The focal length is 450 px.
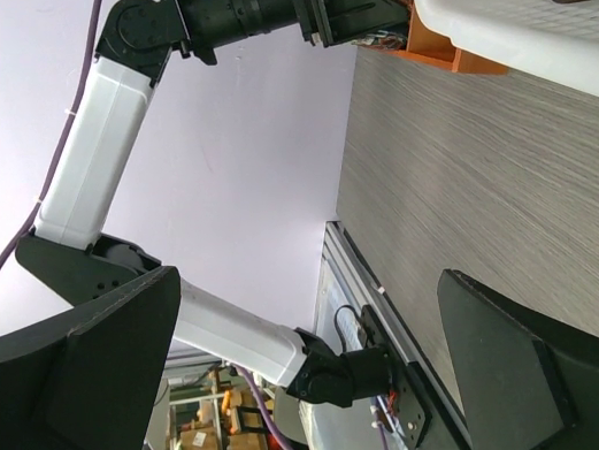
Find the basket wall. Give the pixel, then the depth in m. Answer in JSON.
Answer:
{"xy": [544, 30], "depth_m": 0.199}

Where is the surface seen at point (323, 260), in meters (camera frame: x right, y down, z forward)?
(0.047, 0.068, 0.865)

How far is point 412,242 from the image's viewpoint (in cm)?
52.9

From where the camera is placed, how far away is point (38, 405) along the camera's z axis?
0.246 ft

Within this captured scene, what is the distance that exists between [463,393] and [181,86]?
2.017 feet

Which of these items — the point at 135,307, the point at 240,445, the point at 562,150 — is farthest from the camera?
the point at 240,445

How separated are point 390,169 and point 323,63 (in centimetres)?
21.2

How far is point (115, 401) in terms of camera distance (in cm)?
10.3

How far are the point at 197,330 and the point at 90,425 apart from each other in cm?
41.9

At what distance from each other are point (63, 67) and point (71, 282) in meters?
0.32

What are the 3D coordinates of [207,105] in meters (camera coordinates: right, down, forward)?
(-0.136, -0.177, 0.668)

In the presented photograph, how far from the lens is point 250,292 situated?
889 mm

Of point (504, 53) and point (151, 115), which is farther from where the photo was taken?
point (151, 115)

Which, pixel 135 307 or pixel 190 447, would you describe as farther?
pixel 190 447

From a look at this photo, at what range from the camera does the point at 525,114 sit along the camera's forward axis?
13.39 inches

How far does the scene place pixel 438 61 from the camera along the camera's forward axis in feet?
1.20

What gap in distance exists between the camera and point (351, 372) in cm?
56.9

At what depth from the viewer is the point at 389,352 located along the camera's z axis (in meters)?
0.59
